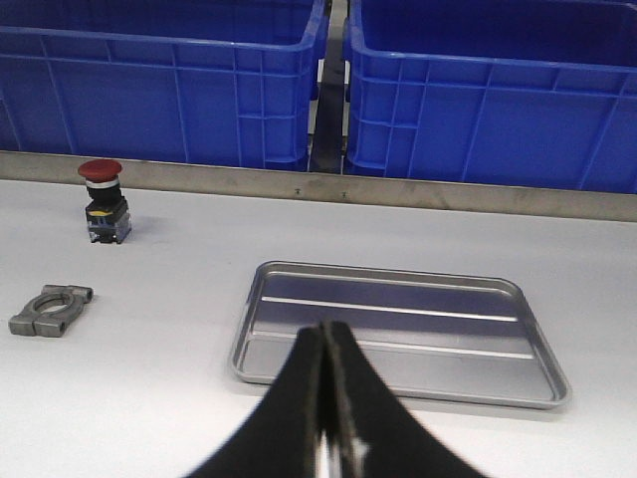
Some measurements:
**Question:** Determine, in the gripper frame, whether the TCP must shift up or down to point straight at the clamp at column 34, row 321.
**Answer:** Down.

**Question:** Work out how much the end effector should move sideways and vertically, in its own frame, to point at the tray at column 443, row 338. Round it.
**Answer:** Right 10 cm, down 14 cm.

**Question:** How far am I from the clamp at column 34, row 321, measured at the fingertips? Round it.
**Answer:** About 32 cm.

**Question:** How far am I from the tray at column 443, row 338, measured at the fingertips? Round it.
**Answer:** About 28 cm.

